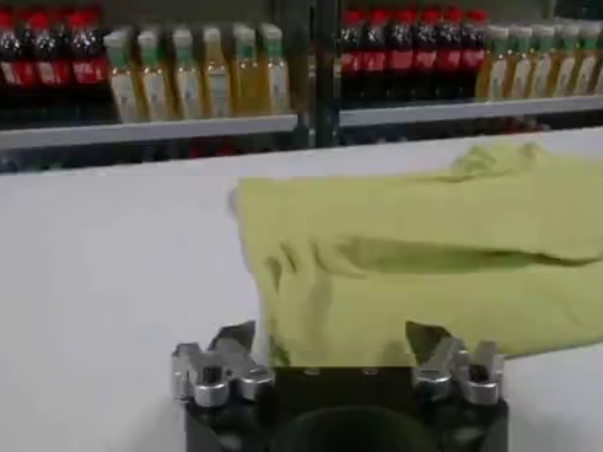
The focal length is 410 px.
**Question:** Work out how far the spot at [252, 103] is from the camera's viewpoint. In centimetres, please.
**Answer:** Maybe 103.1 centimeters.

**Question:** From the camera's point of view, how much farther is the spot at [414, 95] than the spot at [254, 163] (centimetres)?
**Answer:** About 60.0 centimeters.

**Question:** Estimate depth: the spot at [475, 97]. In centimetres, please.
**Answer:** Close to 116.6 centimeters.

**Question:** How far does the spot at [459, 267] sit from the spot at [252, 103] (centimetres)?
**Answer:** I'd say 83.0 centimeters.

